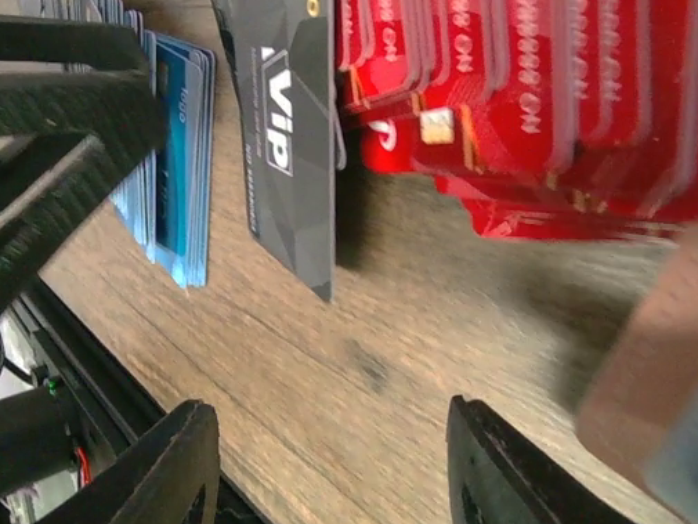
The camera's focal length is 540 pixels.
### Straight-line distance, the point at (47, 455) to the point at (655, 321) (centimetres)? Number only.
38.8

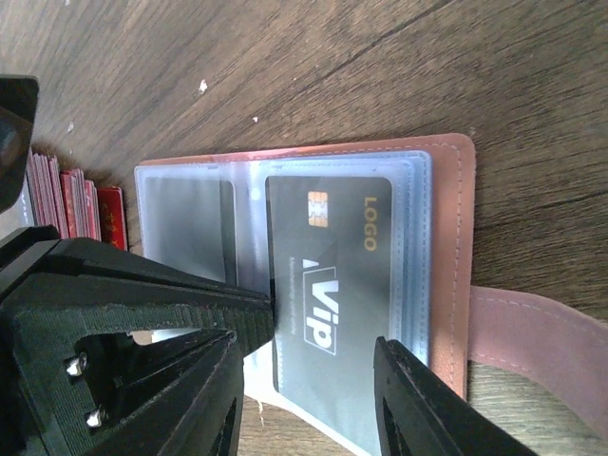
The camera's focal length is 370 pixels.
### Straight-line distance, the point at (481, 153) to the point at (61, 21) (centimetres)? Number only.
26.9

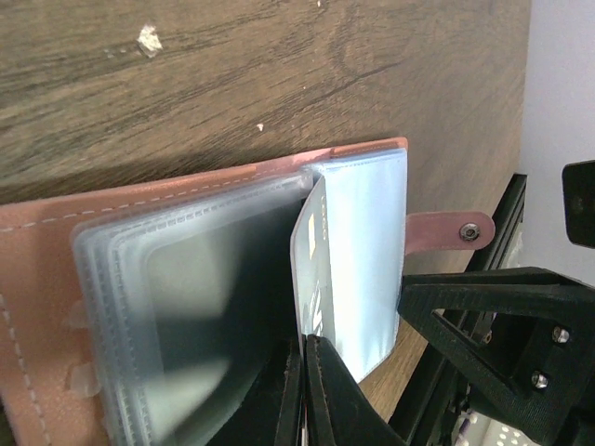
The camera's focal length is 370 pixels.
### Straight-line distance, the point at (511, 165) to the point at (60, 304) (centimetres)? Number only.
46.7

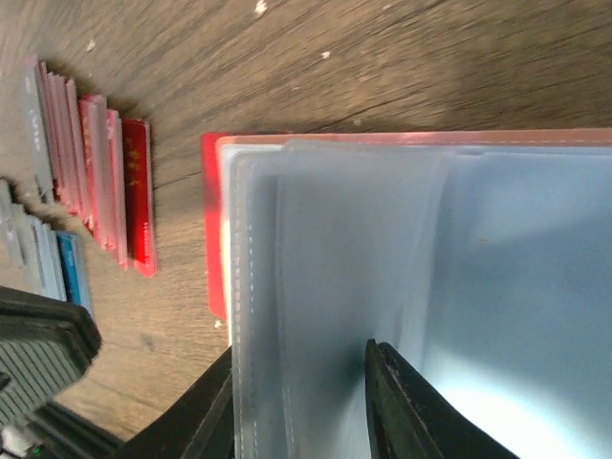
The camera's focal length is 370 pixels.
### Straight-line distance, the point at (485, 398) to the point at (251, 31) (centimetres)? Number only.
14.1

